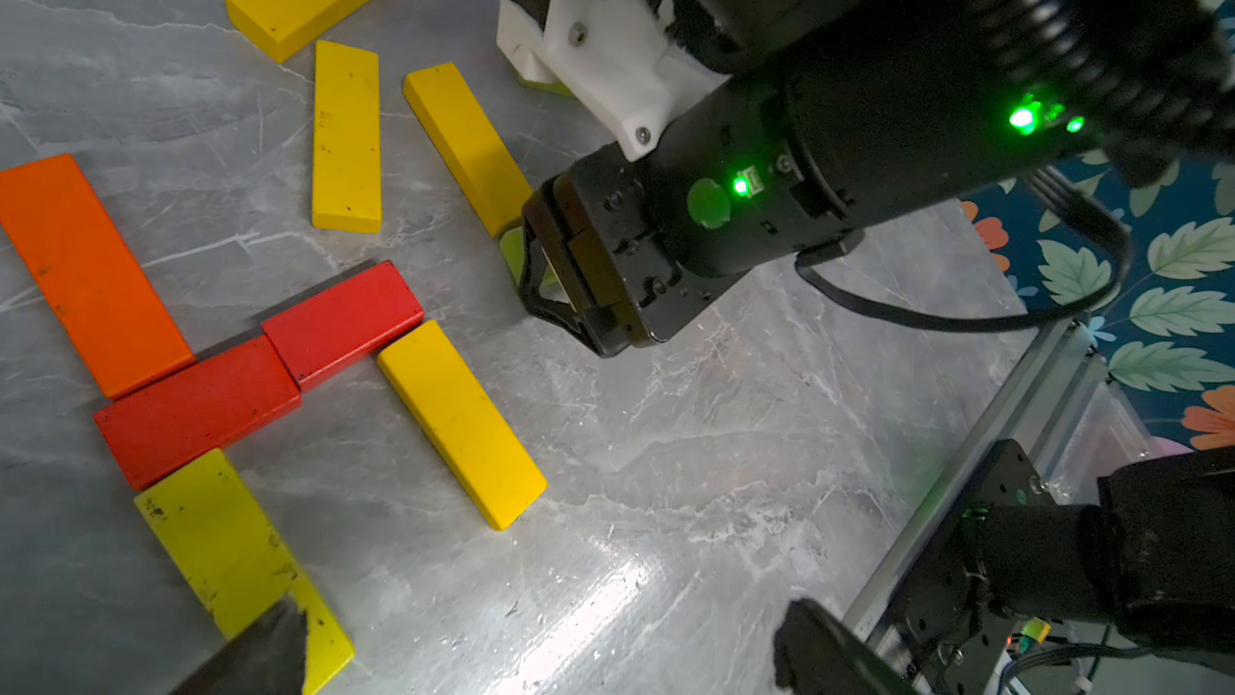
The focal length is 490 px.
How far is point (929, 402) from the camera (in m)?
0.380
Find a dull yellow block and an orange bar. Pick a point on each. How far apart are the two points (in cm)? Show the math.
Dull yellow block: at (487, 173), depth ≈ 26.2 cm
Orange bar: at (82, 264), depth ≈ 18.1 cm
Difference in the image plane ≈ 15.0 cm
Depth difference = 26.2 - 18.1 = 8.1 cm
Straight-line distance = sqrt(difference in the image plane^2 + depth difference^2) = sqrt(15.0^2 + 8.1^2) = 17.0 cm
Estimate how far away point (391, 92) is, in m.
0.270
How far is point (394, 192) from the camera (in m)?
0.254
